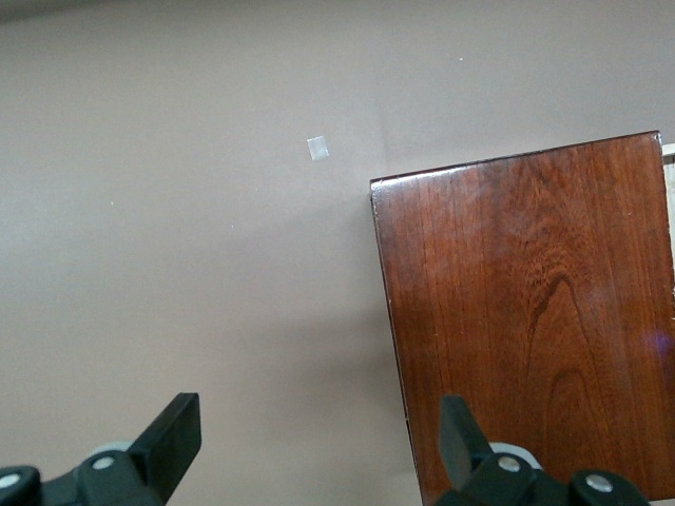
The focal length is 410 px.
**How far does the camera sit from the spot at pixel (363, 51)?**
around 561mm

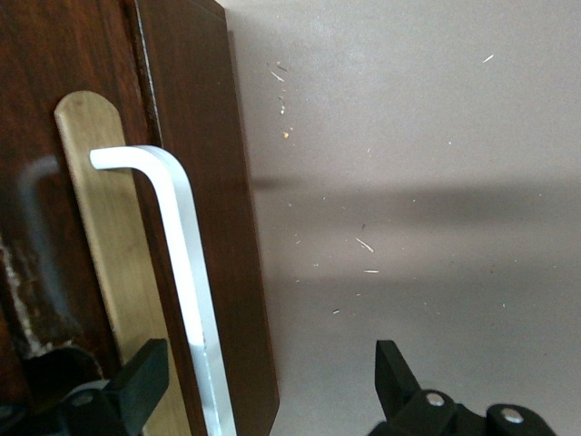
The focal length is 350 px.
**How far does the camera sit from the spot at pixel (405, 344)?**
around 294mm

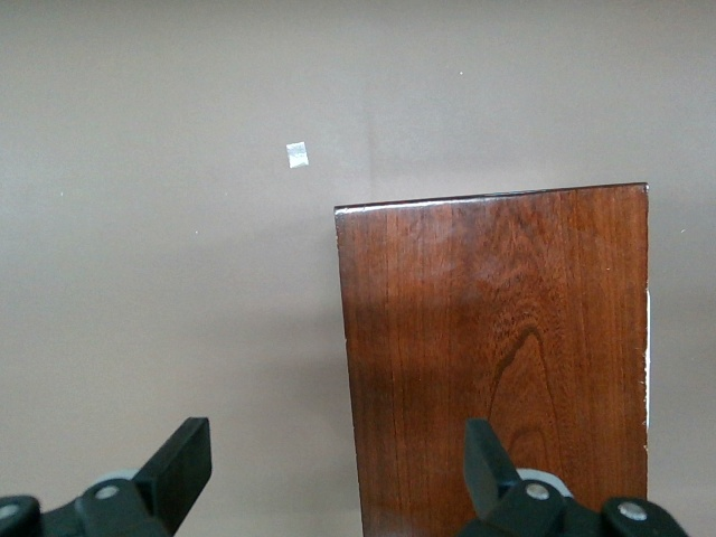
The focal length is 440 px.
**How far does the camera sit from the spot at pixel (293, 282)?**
around 578mm

